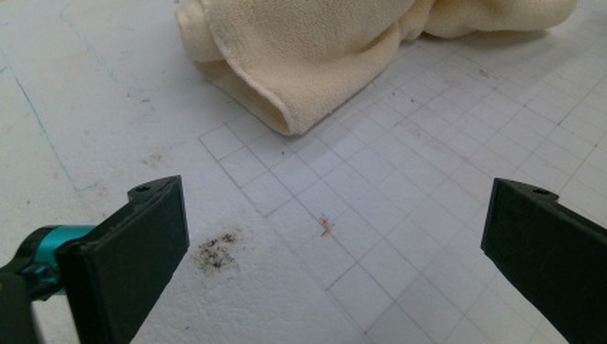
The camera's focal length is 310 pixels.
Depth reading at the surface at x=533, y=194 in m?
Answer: 0.081 metres
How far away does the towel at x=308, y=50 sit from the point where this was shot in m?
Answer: 0.201 metres
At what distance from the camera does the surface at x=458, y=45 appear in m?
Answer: 0.269 metres
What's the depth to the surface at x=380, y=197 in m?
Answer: 0.172 metres
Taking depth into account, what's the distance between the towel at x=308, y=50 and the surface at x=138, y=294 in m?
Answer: 0.174 metres
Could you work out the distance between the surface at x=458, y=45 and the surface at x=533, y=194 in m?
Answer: 0.233 metres
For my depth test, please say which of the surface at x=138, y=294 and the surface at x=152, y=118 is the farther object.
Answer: The surface at x=152, y=118
